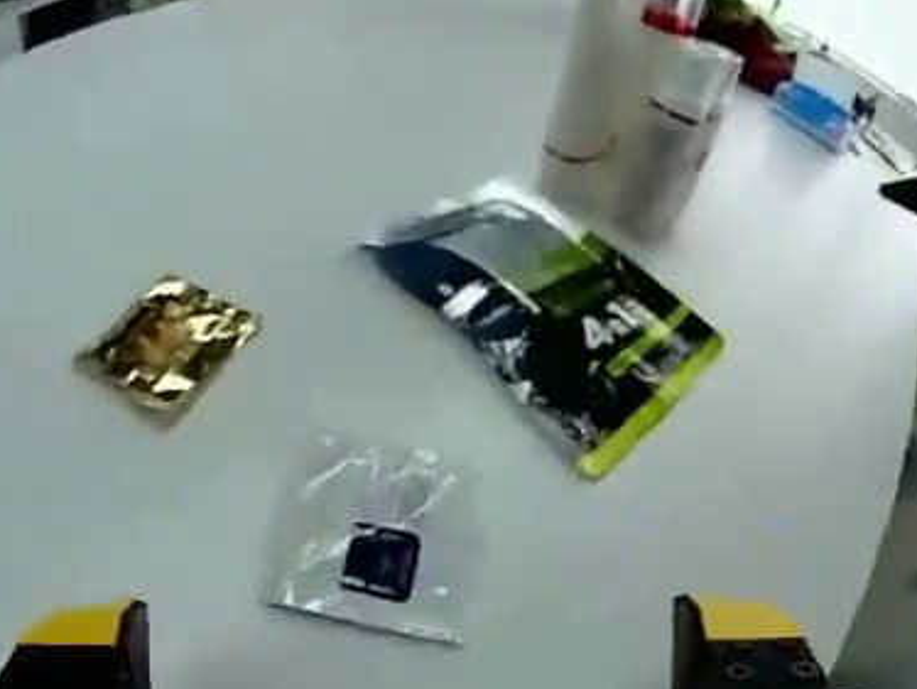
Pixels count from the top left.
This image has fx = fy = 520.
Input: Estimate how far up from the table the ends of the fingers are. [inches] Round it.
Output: 1 inch
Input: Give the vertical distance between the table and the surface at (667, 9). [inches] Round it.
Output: 5 inches
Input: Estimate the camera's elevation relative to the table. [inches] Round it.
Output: 6 inches
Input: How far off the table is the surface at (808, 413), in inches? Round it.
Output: 0 inches
